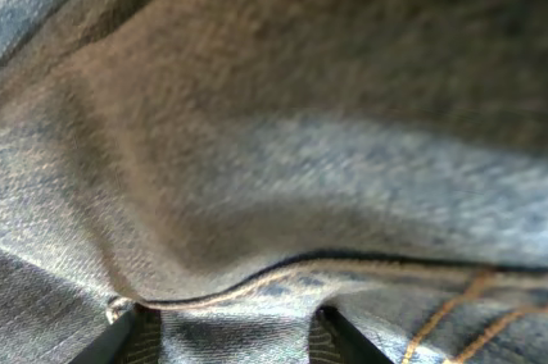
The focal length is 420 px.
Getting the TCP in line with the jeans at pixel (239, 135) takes 0.001 meters to the right and 0.047 meters up.
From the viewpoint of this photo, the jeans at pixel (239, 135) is 0.071 meters away.
